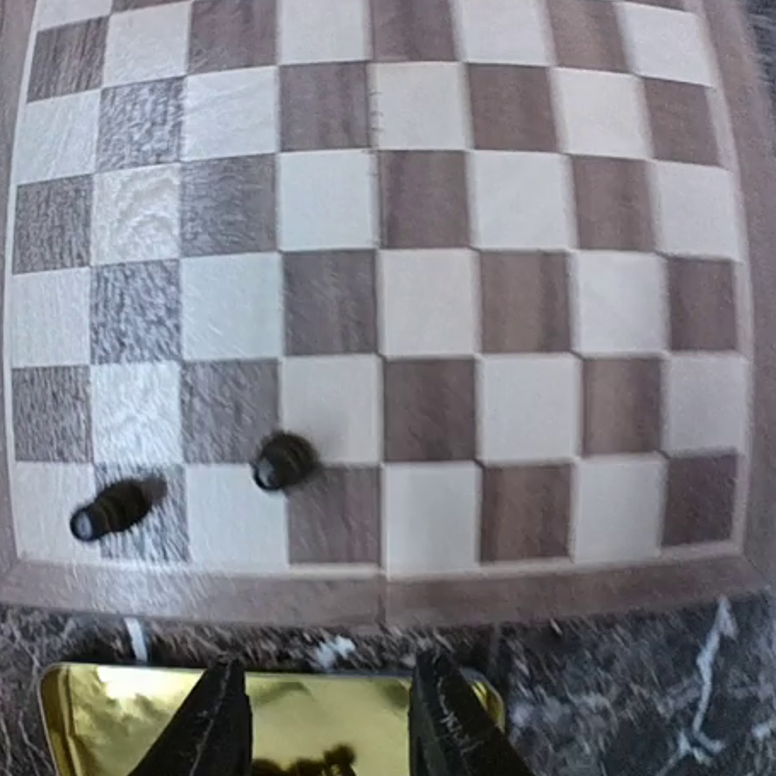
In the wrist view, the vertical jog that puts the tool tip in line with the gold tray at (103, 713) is 4.5 inches down.
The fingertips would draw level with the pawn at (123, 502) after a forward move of 2.6 inches.
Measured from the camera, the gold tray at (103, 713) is 7.7 inches away.
